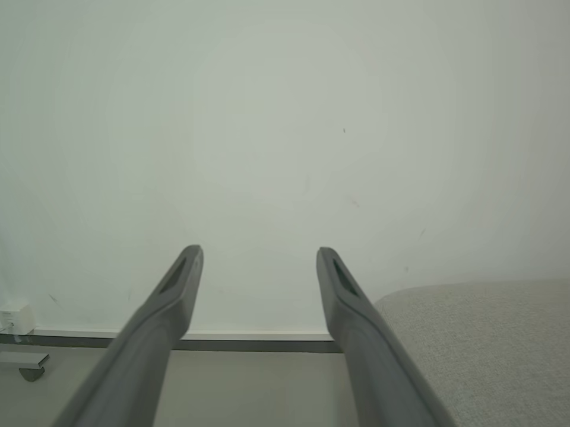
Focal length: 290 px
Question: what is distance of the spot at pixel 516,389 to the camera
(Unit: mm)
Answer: 276mm

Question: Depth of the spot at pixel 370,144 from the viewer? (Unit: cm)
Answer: 66.1cm

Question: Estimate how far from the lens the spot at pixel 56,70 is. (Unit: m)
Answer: 0.653m

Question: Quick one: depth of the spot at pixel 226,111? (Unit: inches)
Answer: 26.0in

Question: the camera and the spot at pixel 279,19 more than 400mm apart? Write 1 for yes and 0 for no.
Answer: 1

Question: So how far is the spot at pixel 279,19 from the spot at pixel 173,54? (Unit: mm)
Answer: 234mm

